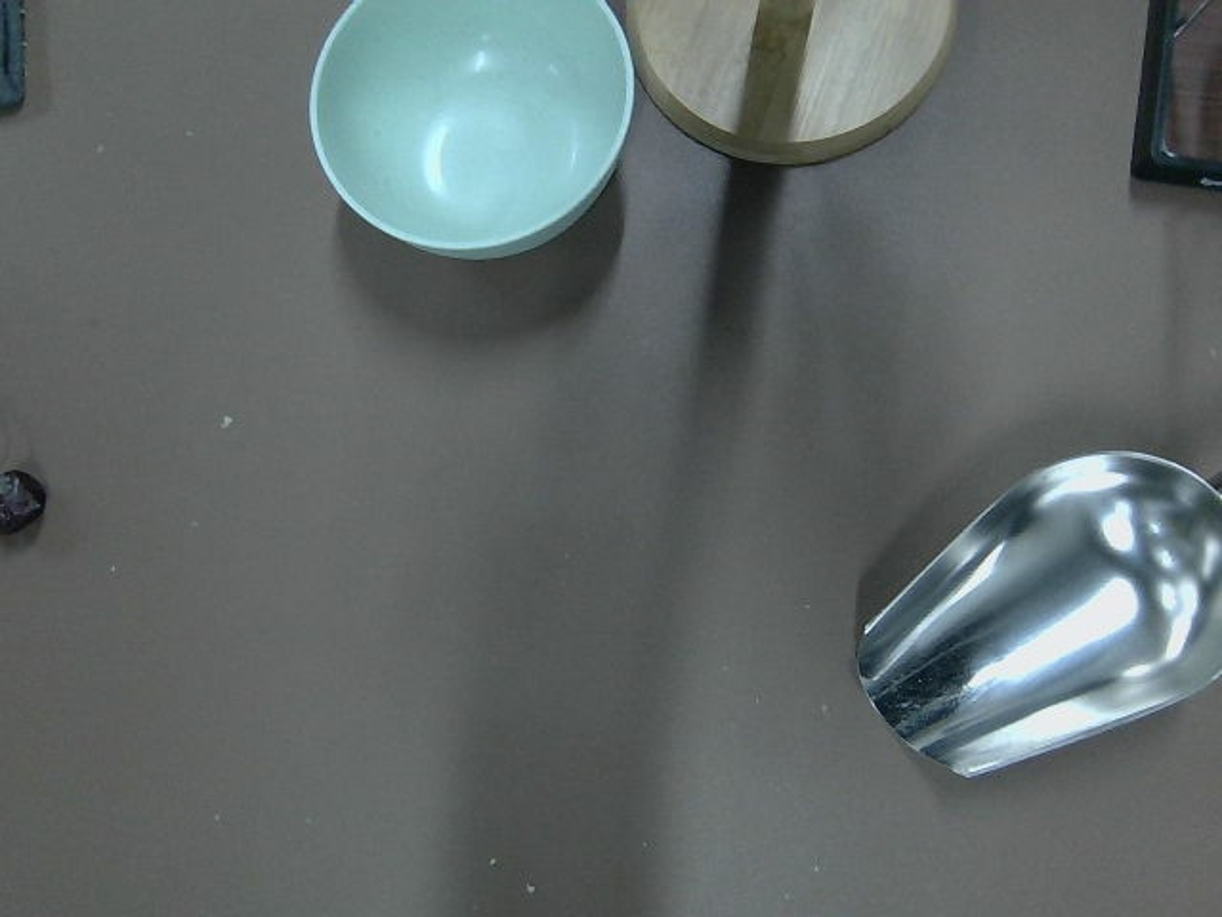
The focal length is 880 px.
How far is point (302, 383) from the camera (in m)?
0.407
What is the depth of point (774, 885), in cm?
35.8
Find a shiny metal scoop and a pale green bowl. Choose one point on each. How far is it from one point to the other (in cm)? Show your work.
Shiny metal scoop: pixel (1066, 619), depth ≈ 34.3 cm
Pale green bowl: pixel (468, 119), depth ≈ 40.8 cm
Difference across the image ≈ 32.7 cm
Depth difference = 40.8 − 34.3 = 6.5 cm
Total distance = √(difference across the image² + depth difference²) = √(32.7² + 6.5²) = 33.3 cm
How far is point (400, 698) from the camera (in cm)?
38.3
